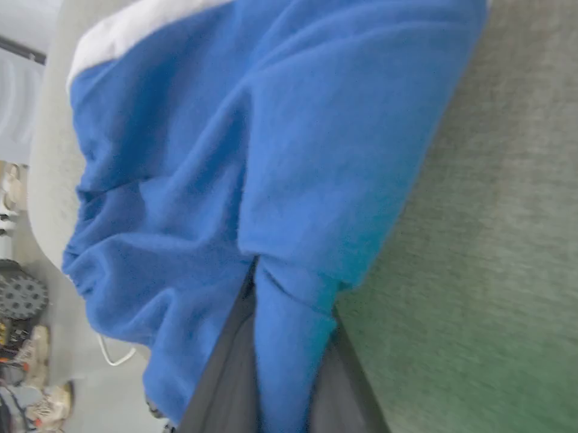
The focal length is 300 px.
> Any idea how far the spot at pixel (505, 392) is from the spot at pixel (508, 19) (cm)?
Just about 10.4 cm.
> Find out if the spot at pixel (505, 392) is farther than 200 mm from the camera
No
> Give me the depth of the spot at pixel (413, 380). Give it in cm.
The spot at pixel (413, 380) sits about 9.4 cm away.
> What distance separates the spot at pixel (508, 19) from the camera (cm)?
Maybe 8.2 cm.
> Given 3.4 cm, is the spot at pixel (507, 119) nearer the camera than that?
No
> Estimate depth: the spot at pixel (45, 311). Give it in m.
About 1.412 m from the camera.
